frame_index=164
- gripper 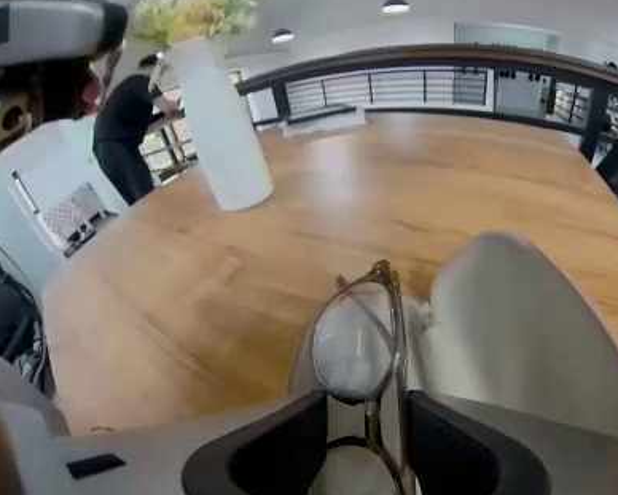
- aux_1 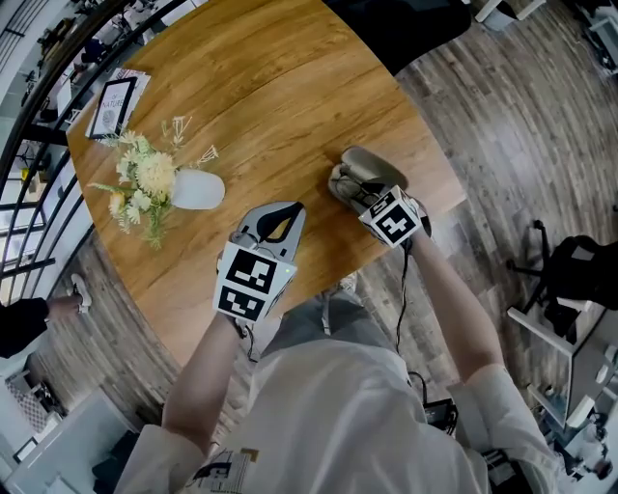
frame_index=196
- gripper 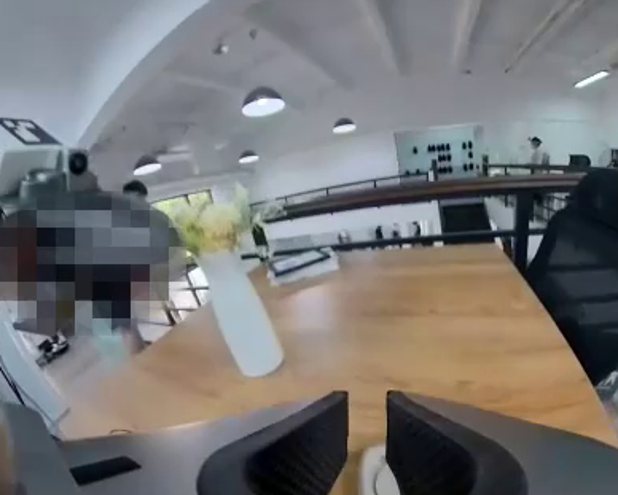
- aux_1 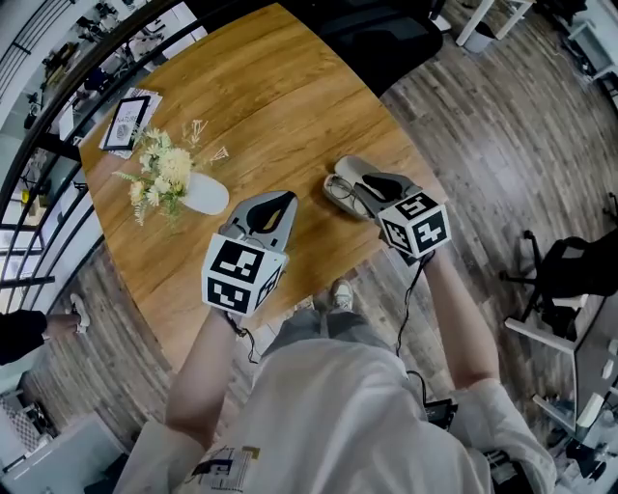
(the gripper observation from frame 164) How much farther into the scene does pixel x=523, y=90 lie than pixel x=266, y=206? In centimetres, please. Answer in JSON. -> {"answer_cm": 375.5}
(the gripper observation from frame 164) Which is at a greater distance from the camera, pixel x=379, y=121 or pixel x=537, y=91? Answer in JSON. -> {"answer": "pixel x=537, y=91"}
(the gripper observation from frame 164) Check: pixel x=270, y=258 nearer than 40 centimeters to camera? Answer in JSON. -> {"answer": true}
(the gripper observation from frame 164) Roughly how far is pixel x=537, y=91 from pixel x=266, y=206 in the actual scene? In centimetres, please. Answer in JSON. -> {"answer_cm": 771.9}
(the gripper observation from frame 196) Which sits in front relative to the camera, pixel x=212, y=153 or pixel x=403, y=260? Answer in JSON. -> {"answer": "pixel x=403, y=260"}
